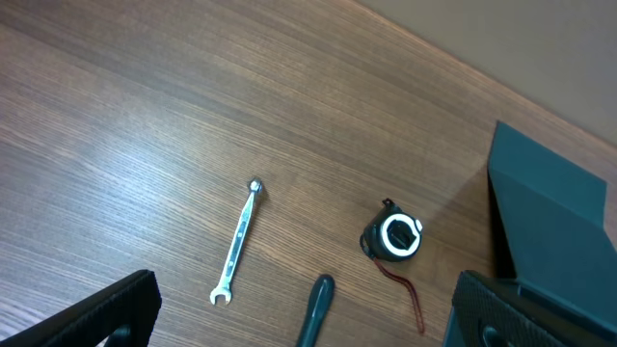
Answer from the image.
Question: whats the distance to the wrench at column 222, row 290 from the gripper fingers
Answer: 9.4in

